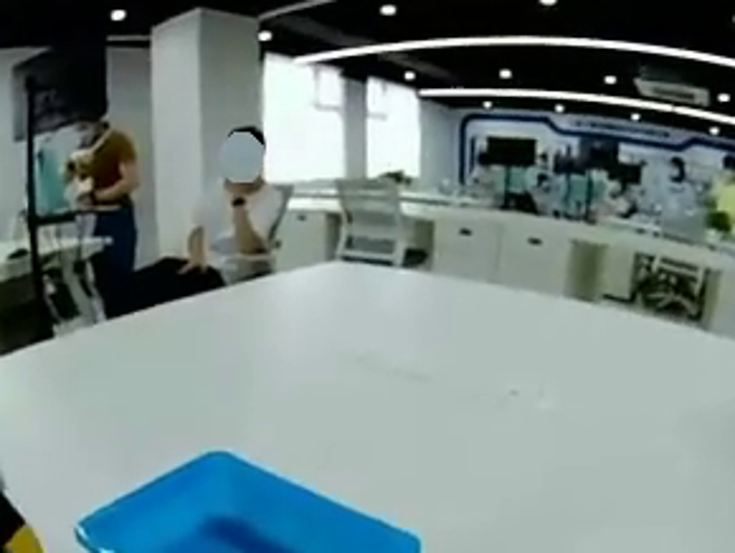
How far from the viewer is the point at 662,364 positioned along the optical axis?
28.36 inches

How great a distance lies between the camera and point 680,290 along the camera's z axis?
4.352 m

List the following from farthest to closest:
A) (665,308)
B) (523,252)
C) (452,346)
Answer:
(665,308) → (523,252) → (452,346)

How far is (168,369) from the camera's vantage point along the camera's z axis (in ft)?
2.093

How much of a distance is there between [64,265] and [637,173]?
508.6 centimetres

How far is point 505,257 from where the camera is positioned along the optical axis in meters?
2.718

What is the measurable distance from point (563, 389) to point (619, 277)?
4.431 m

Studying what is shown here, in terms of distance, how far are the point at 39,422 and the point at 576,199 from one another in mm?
5310

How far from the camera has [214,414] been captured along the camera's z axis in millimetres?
516

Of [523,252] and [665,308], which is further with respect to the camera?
[665,308]

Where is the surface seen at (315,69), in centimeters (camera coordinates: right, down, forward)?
(-54.4, -242.4, 588.7)

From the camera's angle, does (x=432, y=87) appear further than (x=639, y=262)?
Yes

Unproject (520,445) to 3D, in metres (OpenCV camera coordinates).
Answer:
(0.146, 0.152, 0.471)

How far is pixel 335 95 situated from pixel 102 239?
4.569 metres

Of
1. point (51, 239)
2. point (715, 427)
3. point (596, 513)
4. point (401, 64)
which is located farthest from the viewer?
point (401, 64)

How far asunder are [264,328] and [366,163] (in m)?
5.557

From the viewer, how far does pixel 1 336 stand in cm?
236.9

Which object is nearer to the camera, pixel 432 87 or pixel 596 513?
pixel 596 513

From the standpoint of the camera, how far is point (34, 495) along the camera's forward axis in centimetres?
35.1

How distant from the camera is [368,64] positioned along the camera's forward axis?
19.949 ft

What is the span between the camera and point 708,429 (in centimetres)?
50.8

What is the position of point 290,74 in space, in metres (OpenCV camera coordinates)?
(-0.794, -2.270, 5.628)

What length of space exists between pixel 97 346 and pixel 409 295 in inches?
23.03
